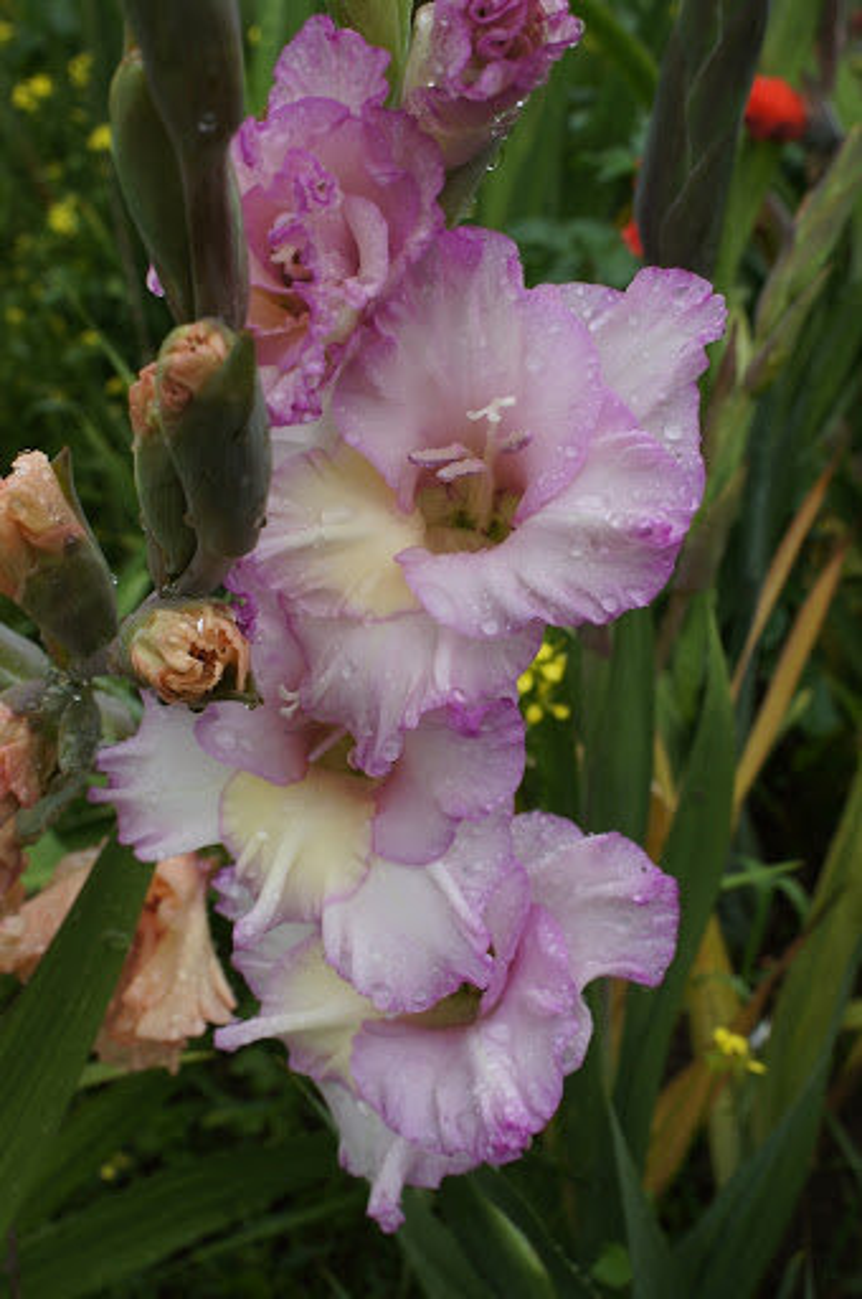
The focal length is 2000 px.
To grasp the gladiolus flower spike seen at (417, 610), what opening width is needed? Tell me briefly.
Answer: Probably around 10.6cm.
To grasp the wilted brown flower seen at (188, 653), what opening width is needed? Tell me briefly.
Answer: Probably around 2.3cm.
To grasp the pink gladiolus flower seen at (503, 452), what opening width is needed? Tell me briefly.
Answer: Probably around 10.7cm.
